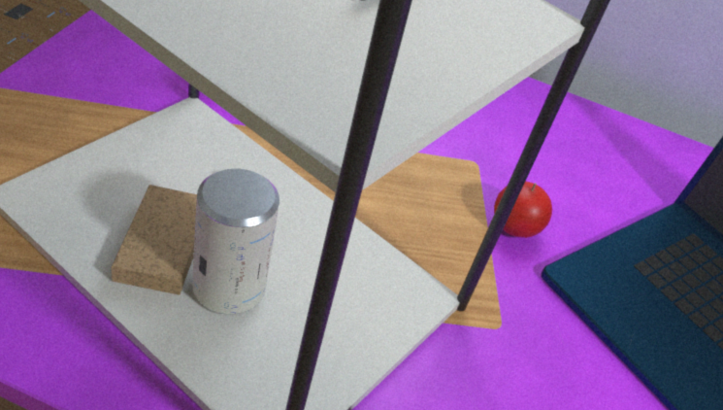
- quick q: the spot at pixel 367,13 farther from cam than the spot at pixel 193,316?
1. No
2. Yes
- 1.
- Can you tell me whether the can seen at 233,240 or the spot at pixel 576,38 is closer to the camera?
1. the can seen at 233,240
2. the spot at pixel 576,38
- 2.
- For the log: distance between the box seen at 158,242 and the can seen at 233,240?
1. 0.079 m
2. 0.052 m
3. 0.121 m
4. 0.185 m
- 3.
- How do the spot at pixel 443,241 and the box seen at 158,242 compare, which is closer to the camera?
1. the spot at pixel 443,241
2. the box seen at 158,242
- 2.
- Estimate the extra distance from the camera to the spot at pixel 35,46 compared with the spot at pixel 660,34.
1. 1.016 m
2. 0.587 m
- 1.
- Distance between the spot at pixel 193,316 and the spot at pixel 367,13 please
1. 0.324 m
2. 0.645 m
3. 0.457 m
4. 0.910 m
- 1.
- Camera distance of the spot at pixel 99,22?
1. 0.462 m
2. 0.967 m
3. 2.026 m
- 2.
